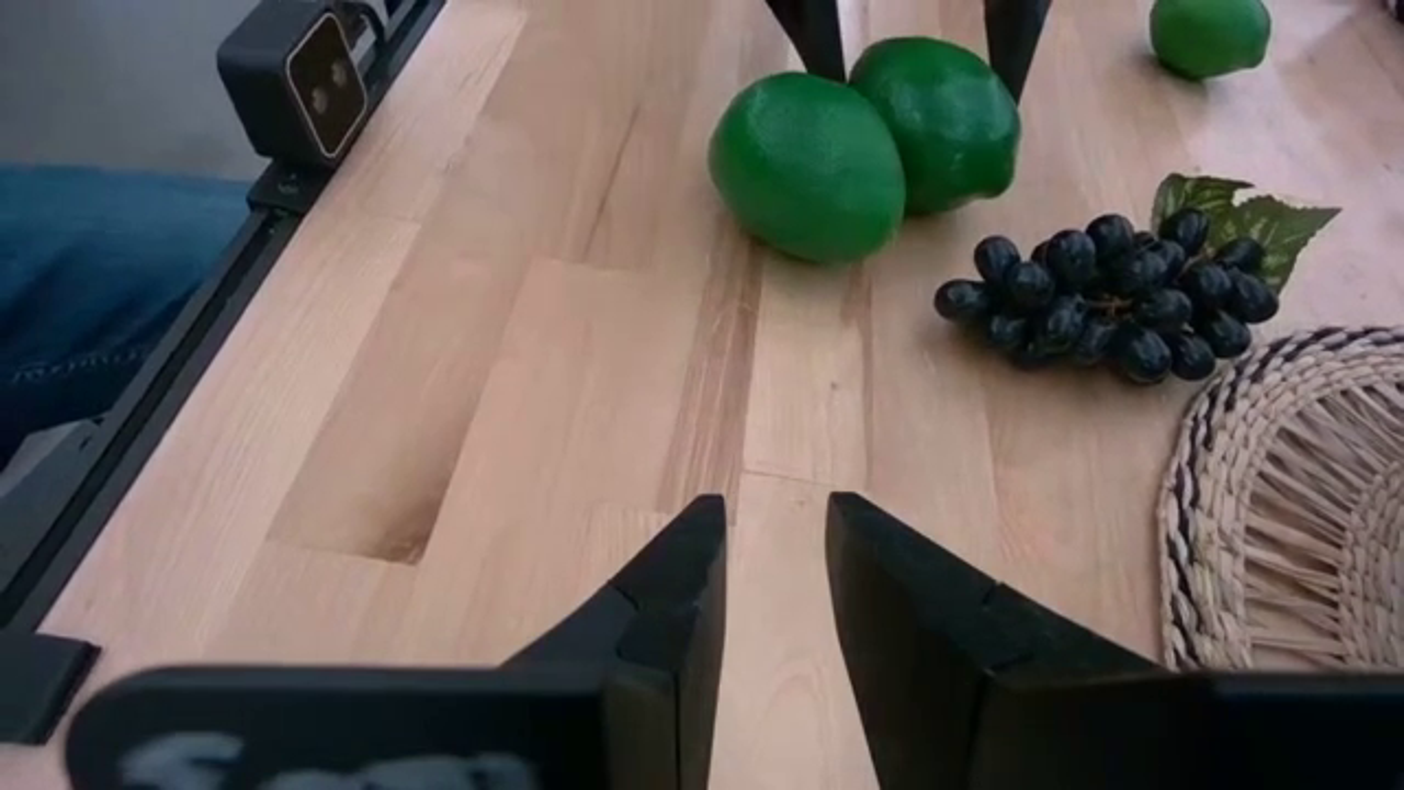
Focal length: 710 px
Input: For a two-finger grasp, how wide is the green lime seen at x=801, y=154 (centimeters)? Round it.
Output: About 8 cm.
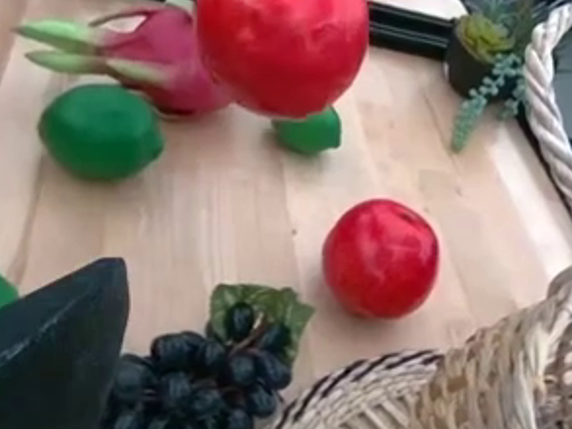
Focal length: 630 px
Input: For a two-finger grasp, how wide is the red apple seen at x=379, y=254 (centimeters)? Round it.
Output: About 8 cm.
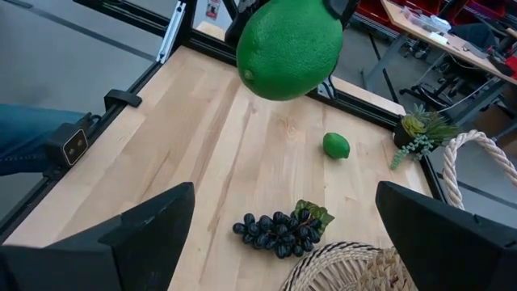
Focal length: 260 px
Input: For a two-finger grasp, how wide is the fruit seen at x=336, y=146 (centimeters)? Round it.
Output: About 6 cm.
